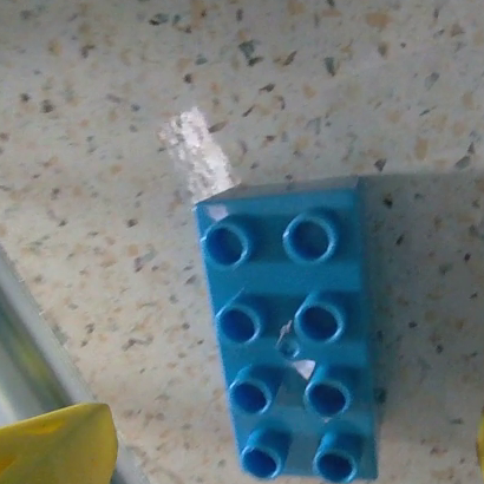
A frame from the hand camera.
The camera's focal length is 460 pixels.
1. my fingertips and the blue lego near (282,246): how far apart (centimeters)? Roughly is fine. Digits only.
4
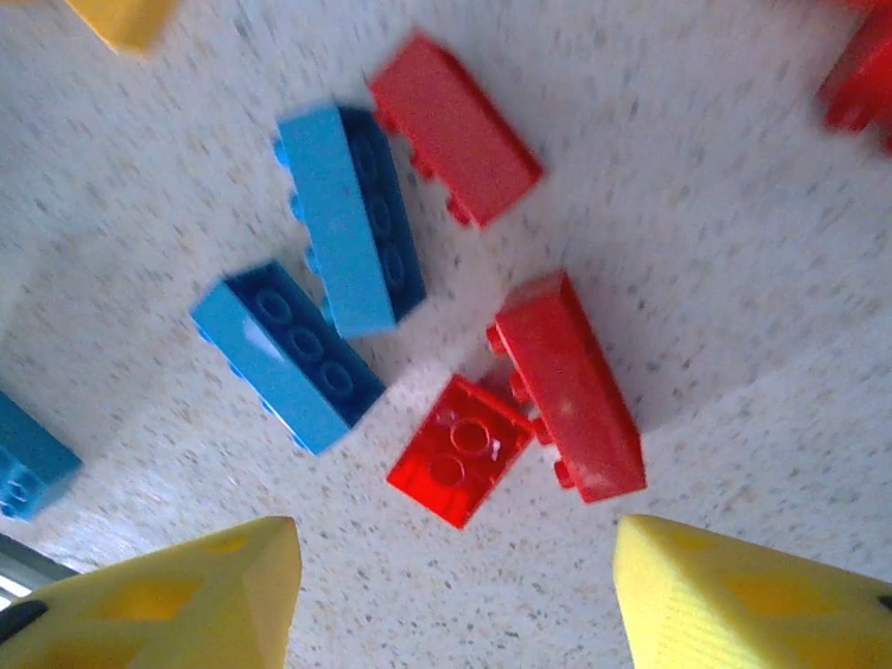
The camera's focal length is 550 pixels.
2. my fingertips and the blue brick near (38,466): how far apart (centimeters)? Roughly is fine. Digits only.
24
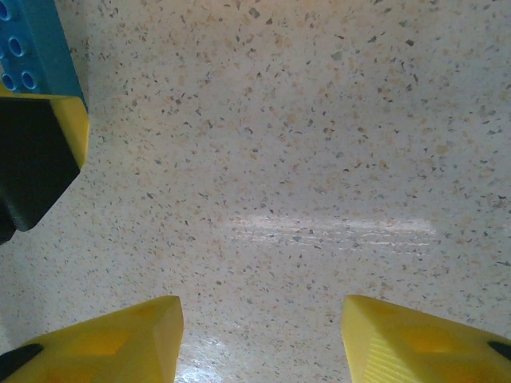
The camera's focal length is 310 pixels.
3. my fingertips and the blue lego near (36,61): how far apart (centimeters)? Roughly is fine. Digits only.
17
